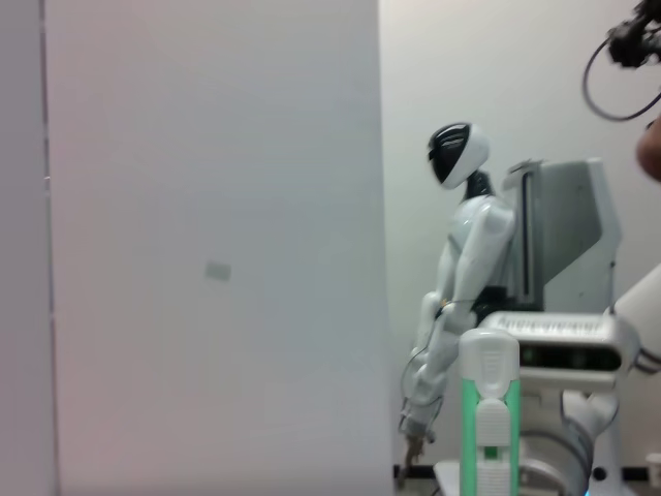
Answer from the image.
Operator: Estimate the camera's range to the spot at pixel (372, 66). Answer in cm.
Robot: 75.4 centimeters
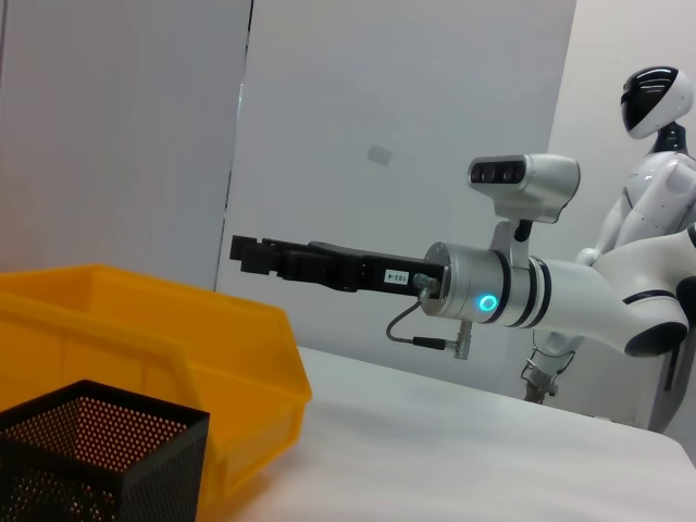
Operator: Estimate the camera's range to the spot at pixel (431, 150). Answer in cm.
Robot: 84.4 centimeters
